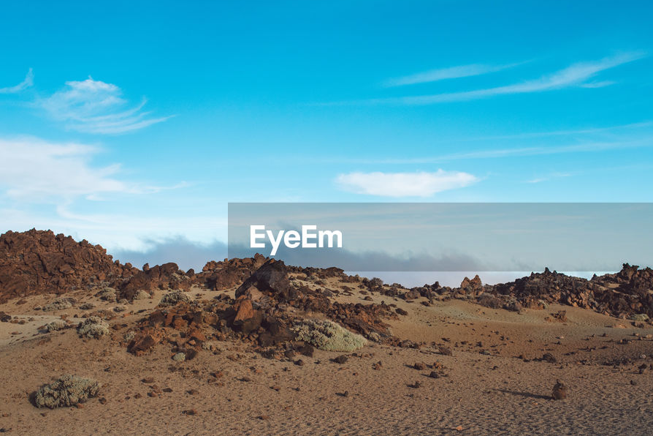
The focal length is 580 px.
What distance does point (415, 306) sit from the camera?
35221 millimetres

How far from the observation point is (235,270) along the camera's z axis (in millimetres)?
36315

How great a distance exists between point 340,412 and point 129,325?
10619mm

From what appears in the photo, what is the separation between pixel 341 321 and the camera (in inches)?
1024

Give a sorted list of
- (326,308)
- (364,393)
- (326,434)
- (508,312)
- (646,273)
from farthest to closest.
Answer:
(646,273), (508,312), (326,308), (364,393), (326,434)

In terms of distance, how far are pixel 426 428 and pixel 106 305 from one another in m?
24.7

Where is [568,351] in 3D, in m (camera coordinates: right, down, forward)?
(10.91, 6.03, 25.35)

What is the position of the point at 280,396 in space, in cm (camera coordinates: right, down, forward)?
(-132, 525, 1704)

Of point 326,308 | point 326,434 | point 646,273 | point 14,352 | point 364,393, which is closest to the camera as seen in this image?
point 326,434

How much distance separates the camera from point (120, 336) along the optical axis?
21204 mm

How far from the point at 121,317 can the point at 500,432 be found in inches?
682

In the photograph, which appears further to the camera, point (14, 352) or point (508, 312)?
point (508, 312)

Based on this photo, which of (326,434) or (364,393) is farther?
(364,393)

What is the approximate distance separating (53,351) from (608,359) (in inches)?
822

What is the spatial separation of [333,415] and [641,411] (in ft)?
26.0

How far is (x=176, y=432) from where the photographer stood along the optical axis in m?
14.2

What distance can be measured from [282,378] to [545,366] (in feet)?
33.3

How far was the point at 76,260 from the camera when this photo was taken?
44334 mm

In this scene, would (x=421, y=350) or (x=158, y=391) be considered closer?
(x=158, y=391)

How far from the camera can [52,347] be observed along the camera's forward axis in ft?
68.2

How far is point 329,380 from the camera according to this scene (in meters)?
18.6

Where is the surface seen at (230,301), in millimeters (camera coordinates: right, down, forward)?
(-4430, 3903, 27403)

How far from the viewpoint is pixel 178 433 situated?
14.1 m
